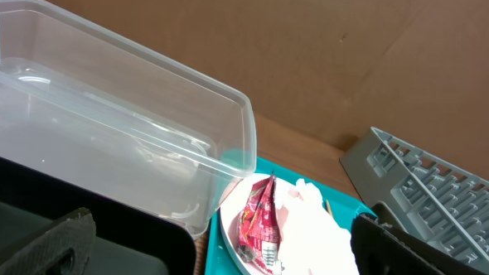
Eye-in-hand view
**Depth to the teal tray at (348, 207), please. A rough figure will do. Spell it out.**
Forty-seven centimetres

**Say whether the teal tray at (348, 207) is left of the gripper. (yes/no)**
No

